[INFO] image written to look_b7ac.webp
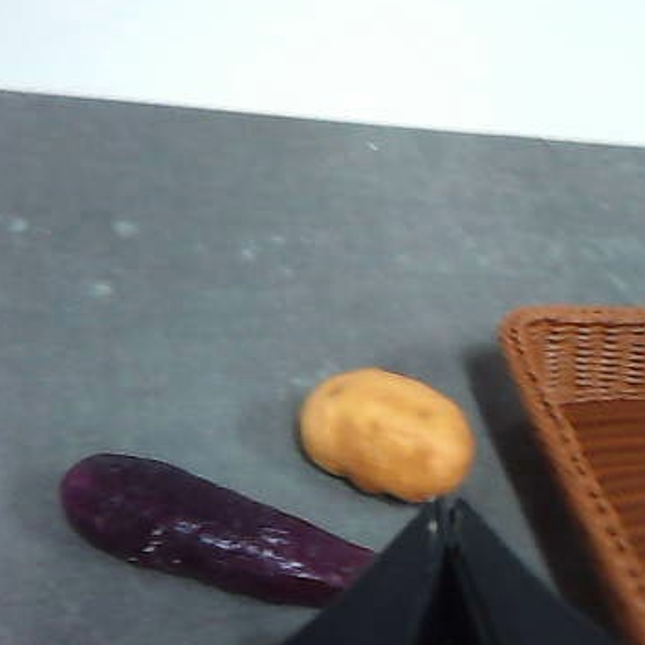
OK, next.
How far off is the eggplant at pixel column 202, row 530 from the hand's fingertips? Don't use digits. Twenty-six centimetres.
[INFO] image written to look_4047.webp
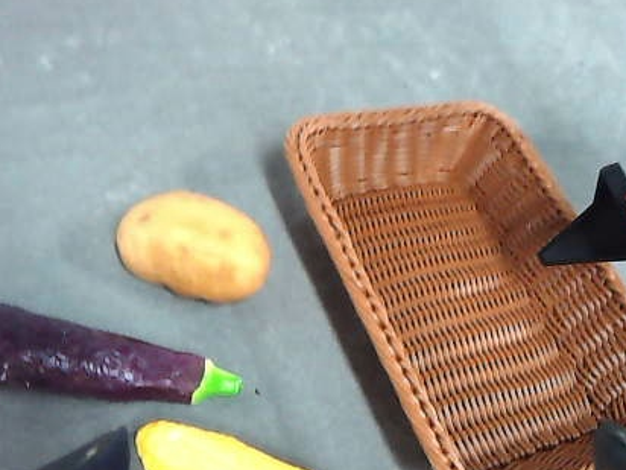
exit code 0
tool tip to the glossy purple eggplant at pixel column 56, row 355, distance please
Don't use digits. Twenty-eight centimetres.
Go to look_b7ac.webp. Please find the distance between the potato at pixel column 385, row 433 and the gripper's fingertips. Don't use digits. Twenty-eight centimetres.
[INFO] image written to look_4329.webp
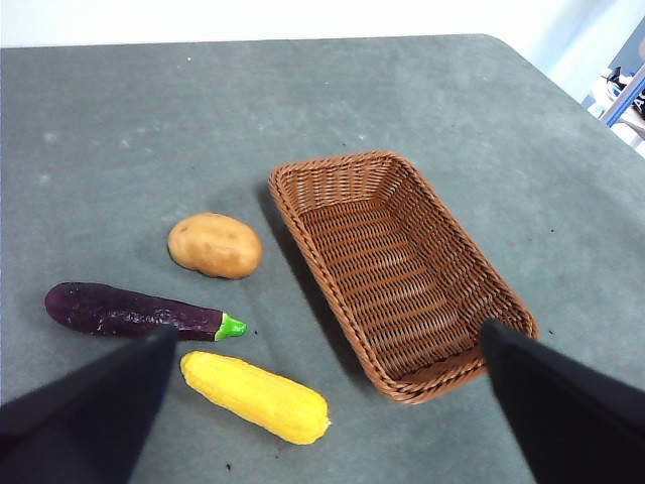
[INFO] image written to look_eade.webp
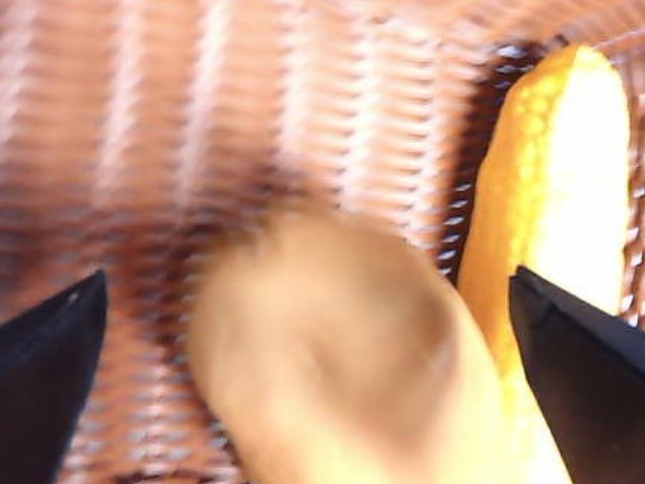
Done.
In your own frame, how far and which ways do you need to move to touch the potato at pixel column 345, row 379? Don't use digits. Right by one centimetre, down by two centimetres and forward by zero centimetres.
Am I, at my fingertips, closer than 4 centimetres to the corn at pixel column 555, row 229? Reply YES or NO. NO.
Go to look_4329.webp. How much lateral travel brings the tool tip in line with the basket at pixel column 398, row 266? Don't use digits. Right by eight centimetres.
